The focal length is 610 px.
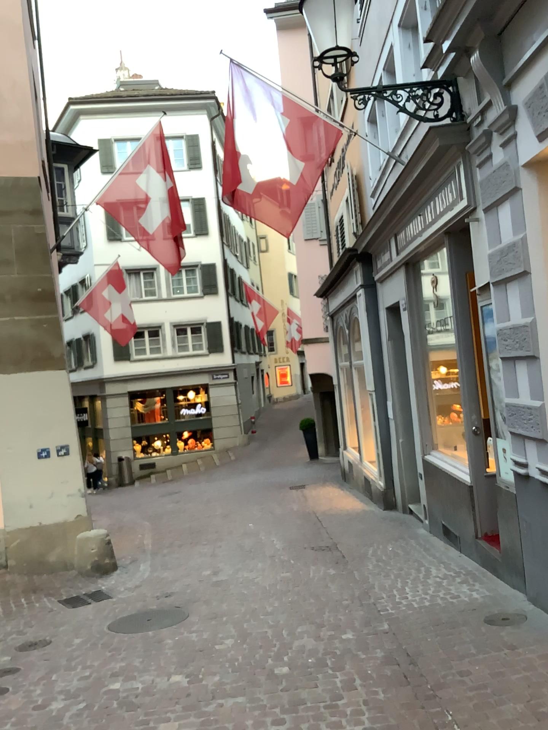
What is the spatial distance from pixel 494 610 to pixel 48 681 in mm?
3081

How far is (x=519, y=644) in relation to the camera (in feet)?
12.4

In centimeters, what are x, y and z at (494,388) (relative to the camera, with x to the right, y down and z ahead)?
(169, 24, 468)

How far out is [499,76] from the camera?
400cm

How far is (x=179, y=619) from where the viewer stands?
4.94m

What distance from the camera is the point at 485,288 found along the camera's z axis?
4.49 meters

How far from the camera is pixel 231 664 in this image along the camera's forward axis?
12.9 feet

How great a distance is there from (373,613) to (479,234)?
2.95 metres

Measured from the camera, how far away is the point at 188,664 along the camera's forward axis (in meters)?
4.02

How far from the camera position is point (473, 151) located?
452 cm

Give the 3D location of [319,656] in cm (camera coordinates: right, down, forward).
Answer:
(30, 192, 395)

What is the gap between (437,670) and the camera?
3.58 m

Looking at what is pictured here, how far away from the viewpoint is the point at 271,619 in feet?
15.5

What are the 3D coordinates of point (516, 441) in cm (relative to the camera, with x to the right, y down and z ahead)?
(176, 61, 443)
